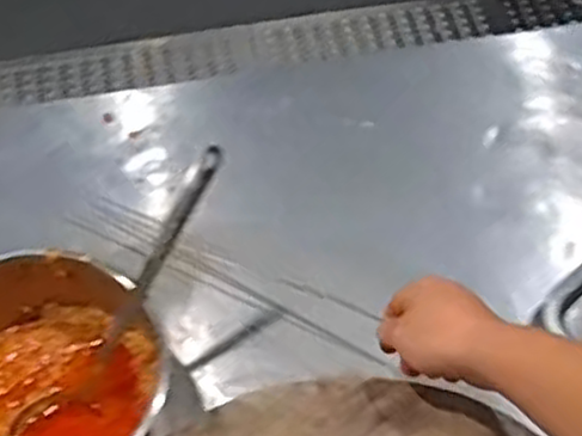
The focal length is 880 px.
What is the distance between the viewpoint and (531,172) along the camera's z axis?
834mm

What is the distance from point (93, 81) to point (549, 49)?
126.7 cm

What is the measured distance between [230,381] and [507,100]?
40.2 centimetres

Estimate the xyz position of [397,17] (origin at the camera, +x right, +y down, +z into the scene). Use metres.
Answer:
(0.251, -0.465, 2.074)

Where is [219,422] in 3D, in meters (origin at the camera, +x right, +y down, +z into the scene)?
(-0.050, 0.145, 0.624)

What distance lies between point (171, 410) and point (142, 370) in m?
0.046

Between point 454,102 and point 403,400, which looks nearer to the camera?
point 403,400

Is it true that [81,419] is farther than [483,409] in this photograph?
Yes

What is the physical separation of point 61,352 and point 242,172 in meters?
0.249

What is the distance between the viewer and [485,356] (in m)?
0.520

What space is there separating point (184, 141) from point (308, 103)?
0.439 ft

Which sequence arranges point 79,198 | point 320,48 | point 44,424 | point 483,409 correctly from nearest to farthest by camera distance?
point 483,409, point 44,424, point 79,198, point 320,48

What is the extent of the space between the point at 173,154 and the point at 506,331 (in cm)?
43.2

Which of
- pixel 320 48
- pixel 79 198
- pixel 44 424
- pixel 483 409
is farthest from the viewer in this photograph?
pixel 320 48

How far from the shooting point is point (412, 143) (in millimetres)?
867

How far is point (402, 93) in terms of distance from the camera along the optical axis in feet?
2.970

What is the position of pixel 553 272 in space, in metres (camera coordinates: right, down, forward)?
(0.238, 0.049, 0.772)

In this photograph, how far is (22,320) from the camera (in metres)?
0.717

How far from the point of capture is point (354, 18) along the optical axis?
2061 mm

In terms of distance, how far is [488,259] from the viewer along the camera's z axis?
0.796 meters

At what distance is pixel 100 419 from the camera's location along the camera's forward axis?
27.15 inches

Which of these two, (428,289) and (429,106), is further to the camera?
(429,106)

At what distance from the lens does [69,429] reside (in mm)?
686
